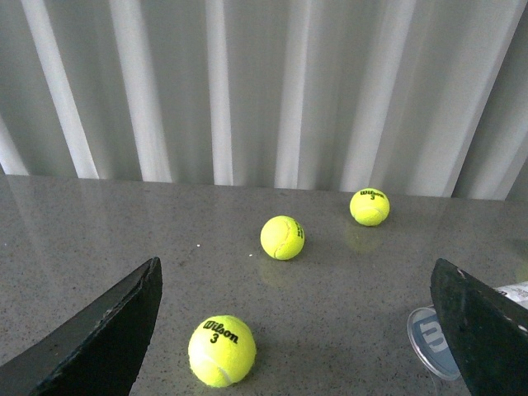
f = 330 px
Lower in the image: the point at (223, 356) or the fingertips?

The point at (223, 356).

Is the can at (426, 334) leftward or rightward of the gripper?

Right.

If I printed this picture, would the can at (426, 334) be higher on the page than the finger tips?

No.

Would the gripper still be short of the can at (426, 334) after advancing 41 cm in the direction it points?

No.

